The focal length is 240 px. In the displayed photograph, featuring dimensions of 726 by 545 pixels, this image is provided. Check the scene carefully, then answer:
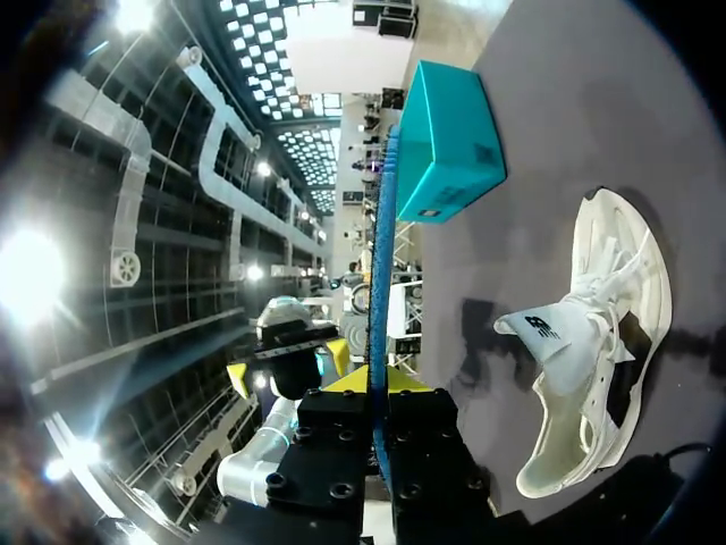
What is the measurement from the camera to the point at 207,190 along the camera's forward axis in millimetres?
4220

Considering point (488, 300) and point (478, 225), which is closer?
point (488, 300)

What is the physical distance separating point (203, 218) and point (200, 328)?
266.1cm

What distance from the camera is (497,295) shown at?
1.349ft

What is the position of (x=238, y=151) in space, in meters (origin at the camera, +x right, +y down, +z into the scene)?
(-4.006, -3.648, 5.263)

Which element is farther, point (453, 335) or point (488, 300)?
point (453, 335)

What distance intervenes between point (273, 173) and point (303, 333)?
8.446 m

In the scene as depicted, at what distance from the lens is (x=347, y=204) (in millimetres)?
6860

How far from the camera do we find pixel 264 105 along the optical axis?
16.488 feet

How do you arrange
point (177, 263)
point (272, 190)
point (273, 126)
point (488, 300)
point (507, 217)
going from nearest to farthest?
point (507, 217), point (488, 300), point (177, 263), point (273, 126), point (272, 190)

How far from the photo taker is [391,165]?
95 mm

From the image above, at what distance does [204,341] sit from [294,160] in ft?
20.272

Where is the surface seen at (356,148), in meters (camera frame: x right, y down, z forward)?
(-0.650, -3.863, 6.287)

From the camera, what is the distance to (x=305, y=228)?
767.7 cm

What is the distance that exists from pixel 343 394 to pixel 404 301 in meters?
1.867

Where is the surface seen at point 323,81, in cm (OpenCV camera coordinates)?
(-125.2, -450.9, 395.0)

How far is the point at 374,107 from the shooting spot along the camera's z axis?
550.6cm

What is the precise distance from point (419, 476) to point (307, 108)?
25.280 feet

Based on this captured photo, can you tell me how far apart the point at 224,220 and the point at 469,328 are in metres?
6.789

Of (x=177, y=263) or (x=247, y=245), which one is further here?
(x=247, y=245)

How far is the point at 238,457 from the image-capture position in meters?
0.338

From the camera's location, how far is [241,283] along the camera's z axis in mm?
6245

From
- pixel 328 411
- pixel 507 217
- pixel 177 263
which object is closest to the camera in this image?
pixel 328 411
